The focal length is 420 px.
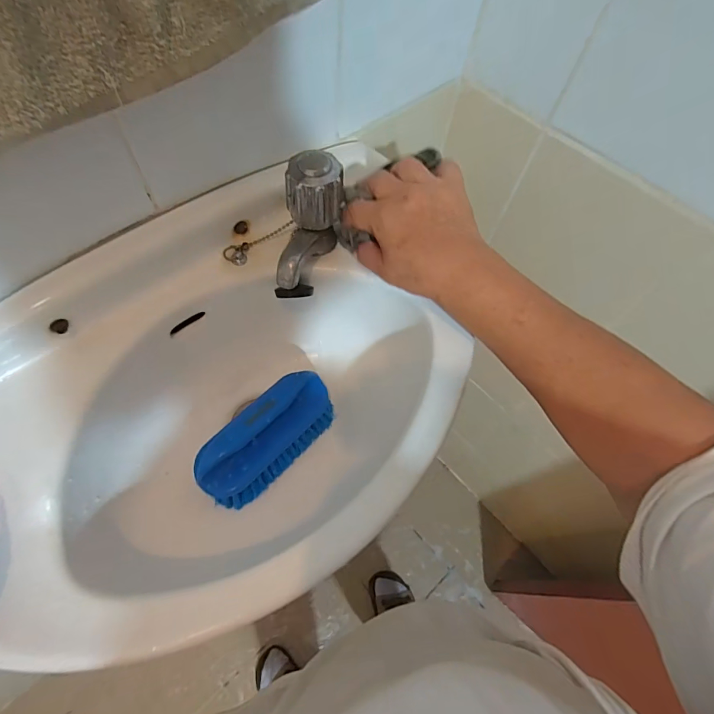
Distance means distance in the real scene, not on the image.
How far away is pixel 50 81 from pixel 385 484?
307 mm

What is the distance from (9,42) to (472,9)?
437mm

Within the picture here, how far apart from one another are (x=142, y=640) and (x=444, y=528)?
1161 mm

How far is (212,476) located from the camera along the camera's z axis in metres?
0.358

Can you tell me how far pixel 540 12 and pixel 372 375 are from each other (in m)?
0.394

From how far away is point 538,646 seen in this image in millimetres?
419

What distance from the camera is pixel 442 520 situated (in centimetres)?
127.8

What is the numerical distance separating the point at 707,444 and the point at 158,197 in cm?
41.5

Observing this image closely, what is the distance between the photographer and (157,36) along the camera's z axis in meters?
0.216

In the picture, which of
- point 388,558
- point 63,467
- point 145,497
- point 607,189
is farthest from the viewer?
point 388,558

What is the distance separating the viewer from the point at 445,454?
1313 millimetres

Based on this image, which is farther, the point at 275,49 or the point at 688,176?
the point at 688,176

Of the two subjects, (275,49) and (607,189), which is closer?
(275,49)

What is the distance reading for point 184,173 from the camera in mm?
338

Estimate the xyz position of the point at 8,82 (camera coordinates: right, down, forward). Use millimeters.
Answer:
(-161, -127, 185)

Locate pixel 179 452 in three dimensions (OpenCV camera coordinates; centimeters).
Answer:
(-17.6, 9.5, 40.3)

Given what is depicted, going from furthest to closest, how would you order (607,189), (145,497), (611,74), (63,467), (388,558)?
(388,558) → (607,189) → (611,74) → (145,497) → (63,467)

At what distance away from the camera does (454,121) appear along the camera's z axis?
1.803 feet

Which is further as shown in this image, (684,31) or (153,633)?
(684,31)

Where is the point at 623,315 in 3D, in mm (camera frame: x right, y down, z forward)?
(305, -48, 493)

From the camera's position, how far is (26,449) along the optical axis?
0.297 m

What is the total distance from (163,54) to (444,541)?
131.3 cm

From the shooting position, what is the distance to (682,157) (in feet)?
1.319
